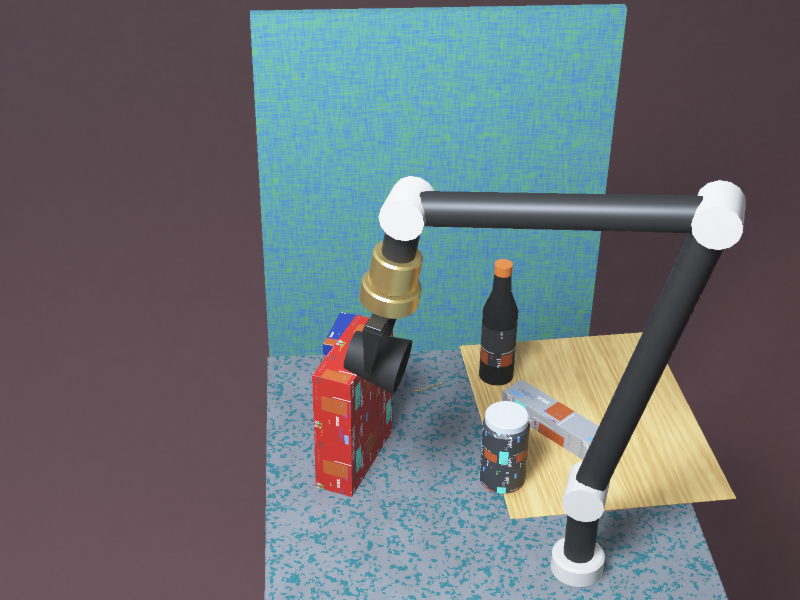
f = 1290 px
In three-dimensional space, how far apart are the box at pixel (553, 418) and the bottle at pixel (499, 329)? Report lengths in metres.
0.18

How far is the bottle at pixel (499, 329) from where the picture was taken? Report lengths in metres.
2.16

Would you say the surface at (389, 542) lies more than 0.8 meters from where the camera is?
yes

Please report the distance between the lens and the jar at pixel (504, 447). Report lengths in metres.
1.94

Determine the distance from the jar at pixel (504, 447) to the surface at (681, 112). Report lengths in metres.
3.41

How far away does the box at pixel (553, 418) sit from the point where this was shot? Report lengths in metres.
2.09

